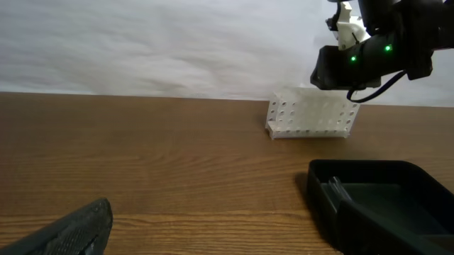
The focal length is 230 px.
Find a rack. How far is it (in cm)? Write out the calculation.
Location: (312, 117)
Endpoints: (266, 113), (357, 111)
Apparent span = √((357 − 266)² + (113 − 111)²) = 91 px
Actual span ≈ 18.6 cm
Depth = focal length × actual span / apparent span = 230 × 18.6 / 91 = 47.0 cm
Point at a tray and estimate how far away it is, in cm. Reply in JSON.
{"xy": [369, 168], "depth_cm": 36.1}
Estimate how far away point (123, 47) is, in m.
0.554
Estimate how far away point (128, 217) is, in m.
0.293
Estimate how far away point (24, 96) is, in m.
0.566
